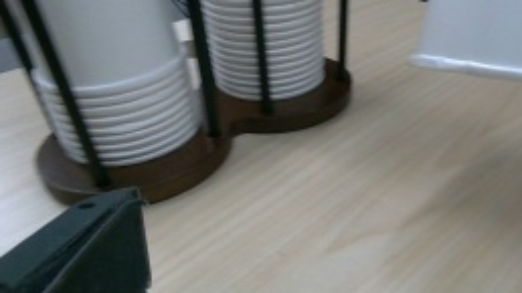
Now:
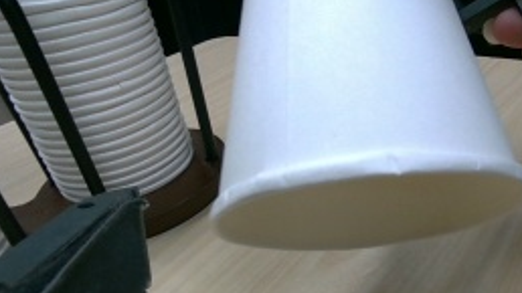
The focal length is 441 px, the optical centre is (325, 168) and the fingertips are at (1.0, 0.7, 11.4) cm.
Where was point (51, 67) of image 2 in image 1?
out of view
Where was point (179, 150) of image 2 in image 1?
[317, 69]
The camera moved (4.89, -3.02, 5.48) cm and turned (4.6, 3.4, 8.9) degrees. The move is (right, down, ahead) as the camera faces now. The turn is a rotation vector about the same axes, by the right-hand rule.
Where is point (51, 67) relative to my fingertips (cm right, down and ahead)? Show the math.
Match in image 1: out of view, so can't triangulate
Estimated depth ≈ 18.5 cm
Right of the camera = (x - centre x) · depth / focal length = (51 - 325) · 18.5 / 441 = -11.5 cm
Down from the camera = (y - centre y) · depth / focal length = (67 - 168) · 18.5 / 441 = -4.2 cm
From the fingertips = (right, down, depth) - fingertips = (-11.5, -4.2, 18.5) - (1.0, 0.7, 11.4) = (-12.5, -4.9, 7.1) cm
Between the fingers? no
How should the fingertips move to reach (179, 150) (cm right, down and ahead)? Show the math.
Match in image 1: (317, 69)
Lens distortion: small
With the camera's turn undone = (317, 69) rotated by (-4.6, -3.4, -8.9) degrees = (279, 110)
Disparity in x = 279 - 179 = 100 px
Pixels from centre = 279 - 325 = -46 px
Depth = (focal length · move right - pixels from centre · move ahead) / disparity = (441 · 4.89 - (-46) · 5.48) / 100 = (2156.49 - (-252.08)) / 100 = 2408.57 / 100 = 24.1 cm
Right of the camera = (x - centre x) · depth / focal length = (179 - 325) · 24.1 / 441 = -8.0 cm
Down from the camera = (y - centre y) · depth / focal length = (150 - 168) · 24.1 / 441 = -1.0 cm
From the fingertips = (right, down, depth) - fingertips = (-8.0, -1.0, 24.1) - (1.0, 0.7, 11.4) = (-9.0, -1.7, 12.7) cm
Between the fingers? no
